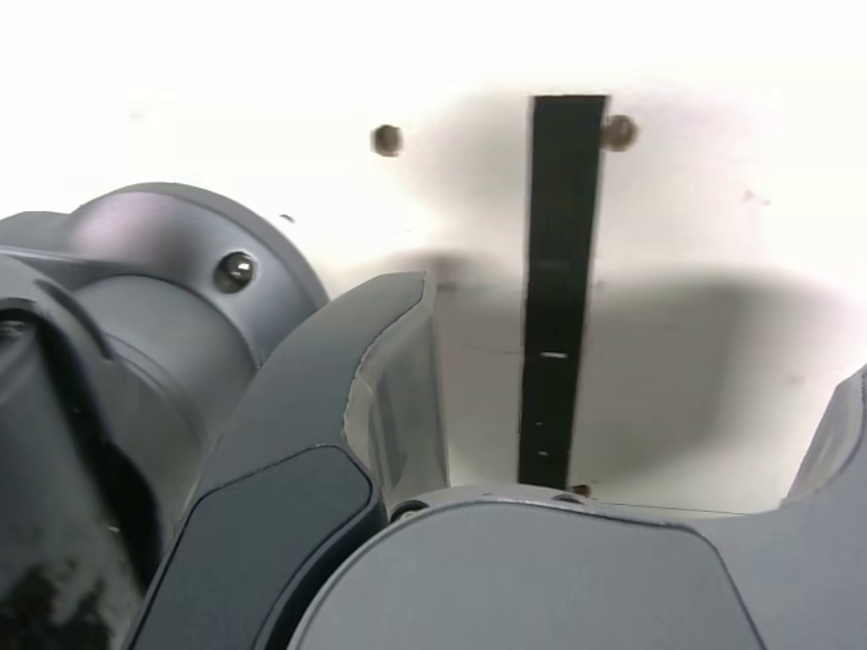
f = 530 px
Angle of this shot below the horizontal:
60°
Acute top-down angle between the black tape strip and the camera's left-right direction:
87°
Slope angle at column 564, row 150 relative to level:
0°
